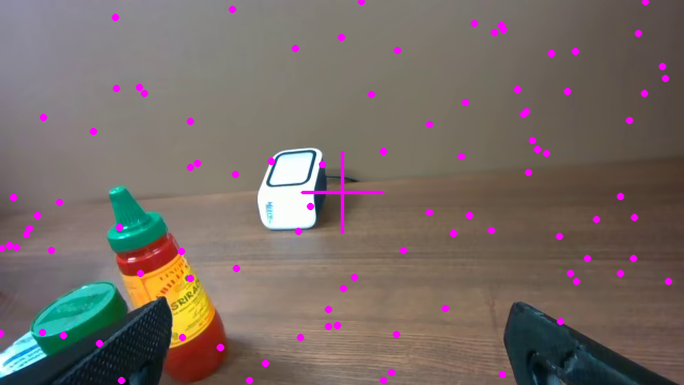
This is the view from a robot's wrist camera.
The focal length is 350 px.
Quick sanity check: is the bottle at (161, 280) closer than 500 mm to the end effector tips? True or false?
true
